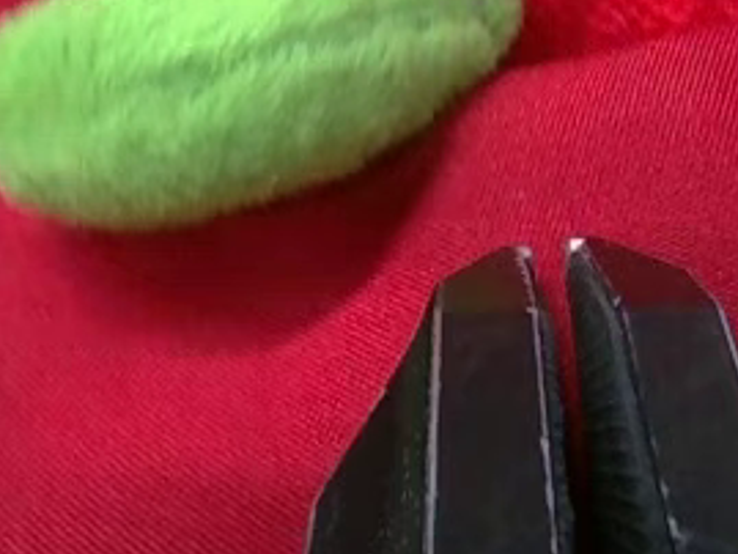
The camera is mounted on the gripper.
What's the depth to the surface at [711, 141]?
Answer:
11.0 cm
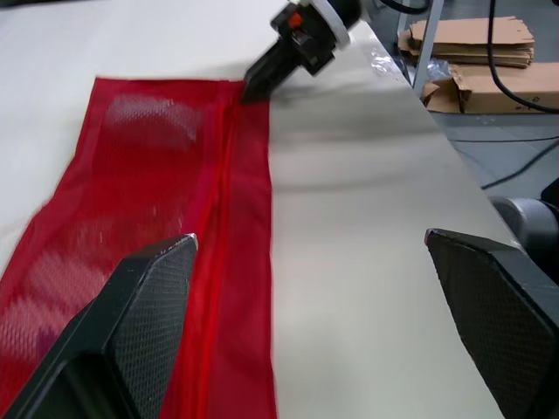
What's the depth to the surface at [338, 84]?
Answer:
35.5 cm
